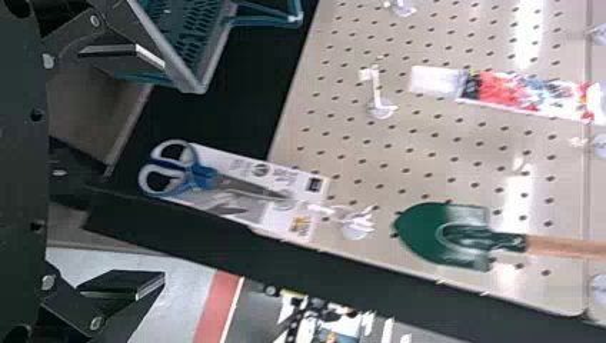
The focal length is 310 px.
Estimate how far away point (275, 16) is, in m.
0.484
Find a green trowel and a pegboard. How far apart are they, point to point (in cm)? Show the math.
Green trowel: at (445, 232), depth ≈ 28.7 cm
Pegboard: at (438, 153), depth ≈ 40.9 cm
Gap in the image plane ≈ 9.1 cm
Depth gap = 40.9 - 28.7 = 12.2 cm
Total distance = √(gap in the image plane² + depth gap²) = √(9.1² + 12.2²) = 15.2 cm
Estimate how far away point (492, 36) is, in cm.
45.6
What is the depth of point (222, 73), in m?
0.527
